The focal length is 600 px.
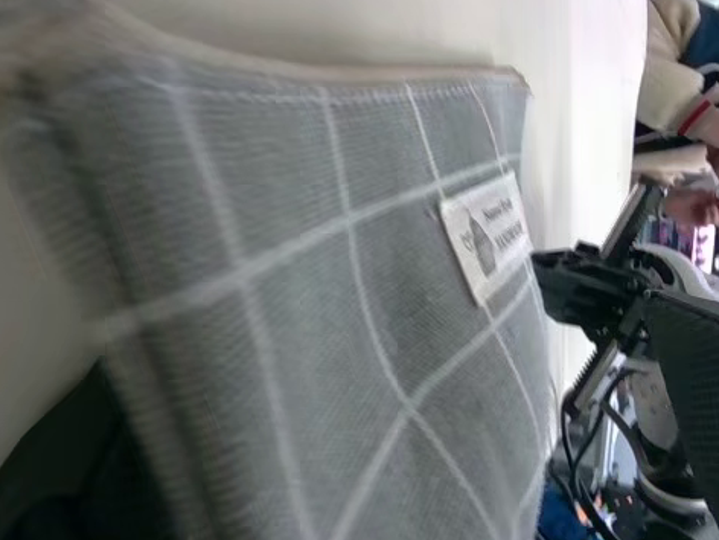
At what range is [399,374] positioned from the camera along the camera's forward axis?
0.328ft

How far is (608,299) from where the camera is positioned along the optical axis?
9.66 inches

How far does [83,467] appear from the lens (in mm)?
64

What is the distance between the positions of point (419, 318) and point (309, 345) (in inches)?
1.45

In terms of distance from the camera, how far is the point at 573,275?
24.6 centimetres

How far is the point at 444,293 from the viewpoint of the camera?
0.119m

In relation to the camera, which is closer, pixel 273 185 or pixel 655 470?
pixel 273 185

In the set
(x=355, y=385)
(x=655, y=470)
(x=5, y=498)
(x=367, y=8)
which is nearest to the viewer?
(x=5, y=498)

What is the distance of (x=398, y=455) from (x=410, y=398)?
1.1 centimetres

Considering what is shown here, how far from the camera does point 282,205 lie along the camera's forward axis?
7.6cm

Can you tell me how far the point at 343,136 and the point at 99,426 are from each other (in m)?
0.053

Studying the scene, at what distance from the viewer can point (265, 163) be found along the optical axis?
0.242 ft

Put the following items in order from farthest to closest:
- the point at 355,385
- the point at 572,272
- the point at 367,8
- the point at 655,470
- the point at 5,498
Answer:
the point at 655,470
the point at 572,272
the point at 367,8
the point at 355,385
the point at 5,498

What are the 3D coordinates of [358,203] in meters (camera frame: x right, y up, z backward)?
(0.000, 0.011, -0.097)

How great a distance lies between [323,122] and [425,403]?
0.167 ft

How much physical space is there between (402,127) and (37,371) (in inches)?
2.87

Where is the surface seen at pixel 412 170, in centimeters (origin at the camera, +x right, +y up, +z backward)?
(1.0, 1.9, -11.4)

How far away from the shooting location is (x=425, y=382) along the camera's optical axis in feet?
0.352

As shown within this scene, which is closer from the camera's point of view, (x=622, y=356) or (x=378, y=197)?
(x=378, y=197)

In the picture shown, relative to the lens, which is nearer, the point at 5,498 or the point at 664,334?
the point at 5,498

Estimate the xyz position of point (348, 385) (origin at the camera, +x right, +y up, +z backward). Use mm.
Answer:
(-2, -16, -85)

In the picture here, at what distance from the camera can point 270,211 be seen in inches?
2.87
